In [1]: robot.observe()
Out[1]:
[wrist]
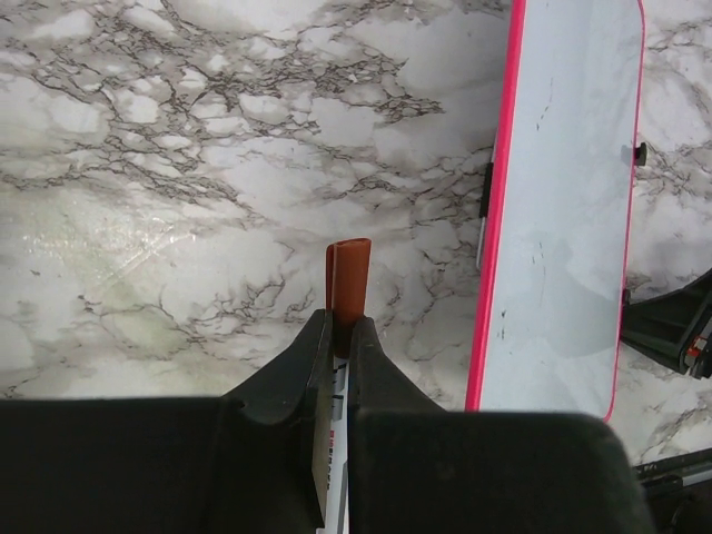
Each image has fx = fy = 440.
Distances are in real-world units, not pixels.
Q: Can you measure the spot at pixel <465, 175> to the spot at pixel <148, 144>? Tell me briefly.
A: Looks like 274 mm.
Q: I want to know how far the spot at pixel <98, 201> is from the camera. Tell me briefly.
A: Close to 316 mm.
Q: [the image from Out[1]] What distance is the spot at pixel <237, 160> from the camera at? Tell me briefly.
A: Around 347 mm.
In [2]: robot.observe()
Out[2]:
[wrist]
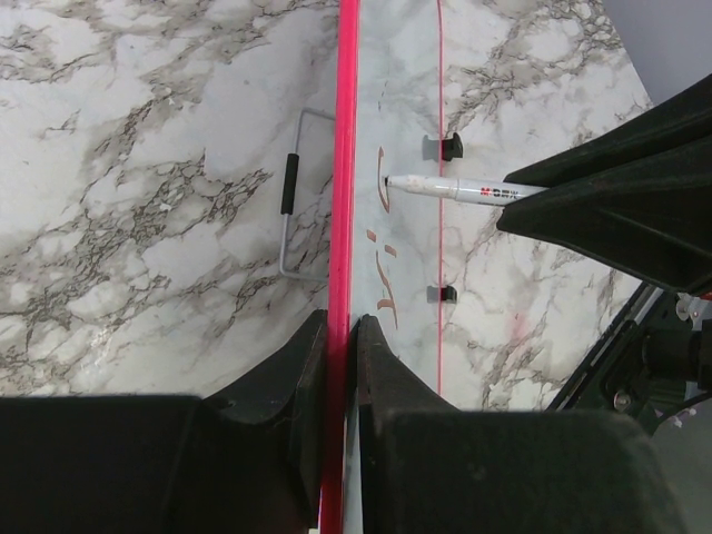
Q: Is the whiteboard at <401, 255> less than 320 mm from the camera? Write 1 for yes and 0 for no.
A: 1
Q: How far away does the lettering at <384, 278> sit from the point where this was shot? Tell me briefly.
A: 182 mm.
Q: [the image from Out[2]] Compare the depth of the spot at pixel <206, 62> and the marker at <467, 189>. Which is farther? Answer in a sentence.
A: It would be the spot at pixel <206, 62>.
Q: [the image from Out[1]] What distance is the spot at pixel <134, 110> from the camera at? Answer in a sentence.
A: It's about 323 mm away.
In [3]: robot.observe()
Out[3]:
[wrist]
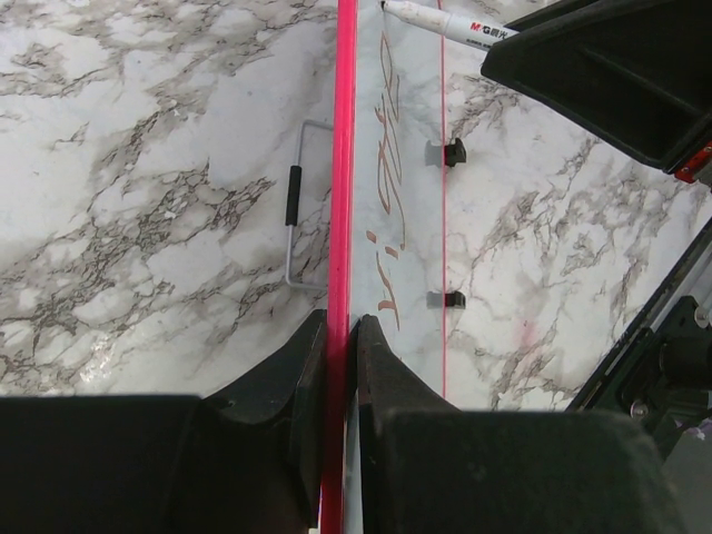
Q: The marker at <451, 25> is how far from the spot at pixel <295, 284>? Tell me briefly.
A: Around 243 mm, point to point.
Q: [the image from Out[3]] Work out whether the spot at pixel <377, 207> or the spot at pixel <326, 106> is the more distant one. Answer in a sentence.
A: The spot at pixel <326, 106>, it's more distant.
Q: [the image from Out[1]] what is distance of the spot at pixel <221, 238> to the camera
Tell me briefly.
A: Roughly 343 mm from the viewpoint.
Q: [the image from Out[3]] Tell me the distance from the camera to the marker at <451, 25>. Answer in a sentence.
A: I'd estimate 179 mm.
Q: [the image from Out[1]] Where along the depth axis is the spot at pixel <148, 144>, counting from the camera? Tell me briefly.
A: Roughly 326 mm from the viewpoint.
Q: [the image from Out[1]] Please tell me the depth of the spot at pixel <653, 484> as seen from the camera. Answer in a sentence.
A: It's about 488 mm away.
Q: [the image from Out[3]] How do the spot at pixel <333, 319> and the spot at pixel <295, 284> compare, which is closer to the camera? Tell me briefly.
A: the spot at pixel <333, 319>
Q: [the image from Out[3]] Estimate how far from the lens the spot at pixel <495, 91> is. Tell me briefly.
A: About 498 mm from the camera.
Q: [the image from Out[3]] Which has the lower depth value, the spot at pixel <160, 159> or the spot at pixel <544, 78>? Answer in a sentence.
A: It looks like the spot at pixel <544, 78> is nearer.
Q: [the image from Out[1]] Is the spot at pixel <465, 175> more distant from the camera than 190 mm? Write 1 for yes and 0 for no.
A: 1
